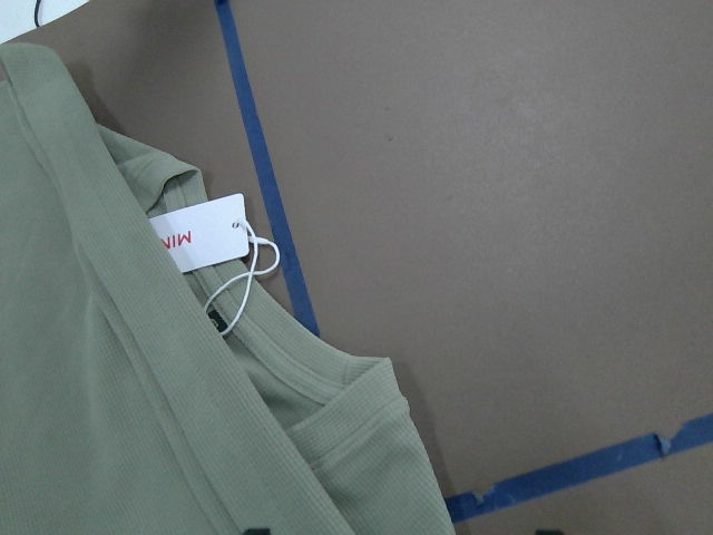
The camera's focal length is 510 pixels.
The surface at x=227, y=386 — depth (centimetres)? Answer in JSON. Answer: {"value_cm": 25.1}
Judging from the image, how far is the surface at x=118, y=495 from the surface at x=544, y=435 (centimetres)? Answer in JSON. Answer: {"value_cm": 19.8}
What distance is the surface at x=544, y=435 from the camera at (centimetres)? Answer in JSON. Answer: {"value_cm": 21.2}
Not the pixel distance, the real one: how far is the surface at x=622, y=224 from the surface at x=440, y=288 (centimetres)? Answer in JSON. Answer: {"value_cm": 8.9}
